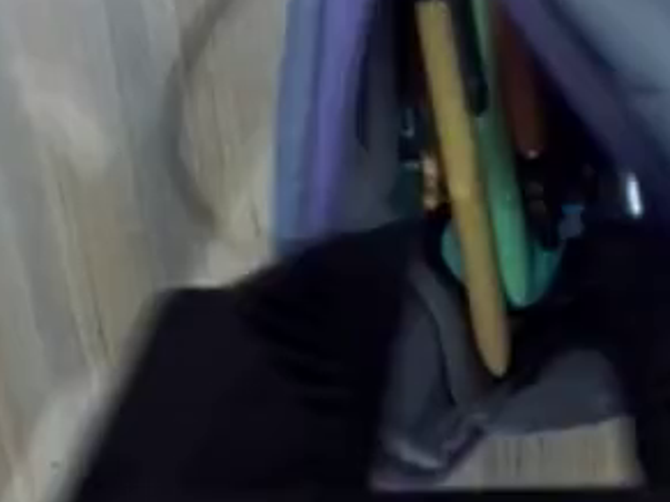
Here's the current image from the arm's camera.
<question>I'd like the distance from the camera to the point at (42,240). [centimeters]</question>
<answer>Around 31.7 cm.</answer>
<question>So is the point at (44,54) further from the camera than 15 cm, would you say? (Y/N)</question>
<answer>Y.</answer>
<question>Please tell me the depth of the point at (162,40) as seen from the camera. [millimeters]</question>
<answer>Around 272 mm.</answer>
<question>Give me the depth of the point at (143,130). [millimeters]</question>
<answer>Around 288 mm.</answer>
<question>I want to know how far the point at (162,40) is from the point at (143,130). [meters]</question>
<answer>Around 0.031 m.</answer>
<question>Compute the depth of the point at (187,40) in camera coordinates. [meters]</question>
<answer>Around 0.270 m.</answer>
